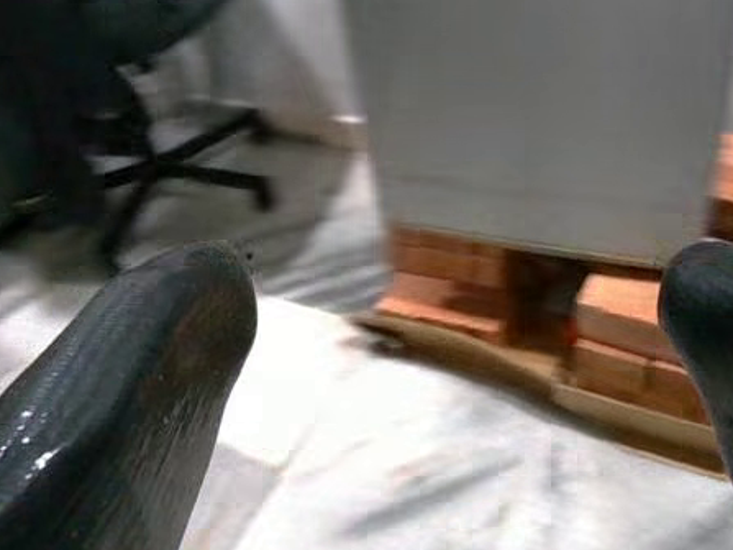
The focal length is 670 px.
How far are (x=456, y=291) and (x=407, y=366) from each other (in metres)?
0.132

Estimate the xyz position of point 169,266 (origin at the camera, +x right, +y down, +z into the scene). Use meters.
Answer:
(-0.024, -0.001, 0.084)

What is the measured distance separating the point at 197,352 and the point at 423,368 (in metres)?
0.902

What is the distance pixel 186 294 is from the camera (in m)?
0.080

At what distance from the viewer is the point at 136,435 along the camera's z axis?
6.8 cm

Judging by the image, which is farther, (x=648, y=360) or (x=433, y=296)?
(x=433, y=296)

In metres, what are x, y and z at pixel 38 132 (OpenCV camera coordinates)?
(-0.500, -0.219, 1.049)

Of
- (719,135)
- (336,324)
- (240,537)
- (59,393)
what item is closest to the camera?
(59,393)

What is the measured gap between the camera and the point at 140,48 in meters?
1.025

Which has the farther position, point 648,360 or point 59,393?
point 648,360

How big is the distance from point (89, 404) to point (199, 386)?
2.0 centimetres

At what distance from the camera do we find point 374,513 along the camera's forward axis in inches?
32.97

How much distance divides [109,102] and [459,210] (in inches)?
21.46

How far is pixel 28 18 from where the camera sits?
94.0 centimetres

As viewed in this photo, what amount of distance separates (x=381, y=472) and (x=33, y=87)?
74.1cm

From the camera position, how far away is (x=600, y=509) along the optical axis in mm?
779

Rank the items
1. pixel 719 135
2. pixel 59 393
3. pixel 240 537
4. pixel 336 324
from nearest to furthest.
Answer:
pixel 59 393 < pixel 719 135 < pixel 240 537 < pixel 336 324

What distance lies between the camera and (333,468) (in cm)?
89.0

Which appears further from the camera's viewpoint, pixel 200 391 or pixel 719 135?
pixel 719 135

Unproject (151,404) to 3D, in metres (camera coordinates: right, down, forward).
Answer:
(-0.022, 0.013, 0.070)

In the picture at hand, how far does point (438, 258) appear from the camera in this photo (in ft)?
3.238

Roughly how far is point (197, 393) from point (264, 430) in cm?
90.0

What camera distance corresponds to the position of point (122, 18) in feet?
3.262
